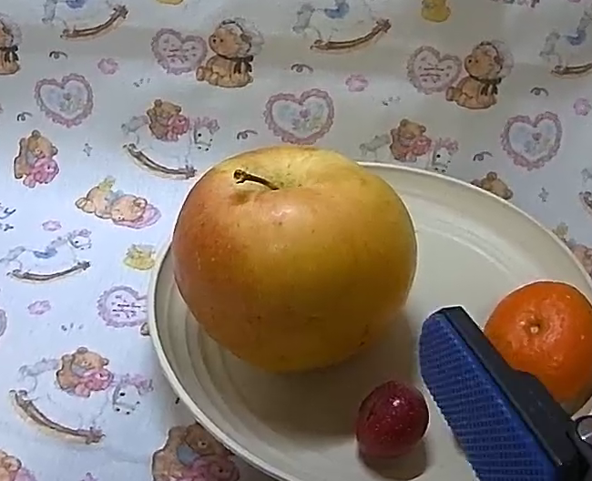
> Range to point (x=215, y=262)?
Approximately 0.175 meters
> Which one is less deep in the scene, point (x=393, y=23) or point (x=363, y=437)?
Point (x=363, y=437)
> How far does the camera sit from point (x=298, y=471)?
Approximately 0.177 meters
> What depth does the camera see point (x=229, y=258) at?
Approximately 0.172 meters
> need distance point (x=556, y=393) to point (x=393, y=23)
Approximately 0.183 meters
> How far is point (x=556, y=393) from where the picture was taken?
Approximately 0.187 meters
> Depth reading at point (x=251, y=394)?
Approximately 0.206 meters
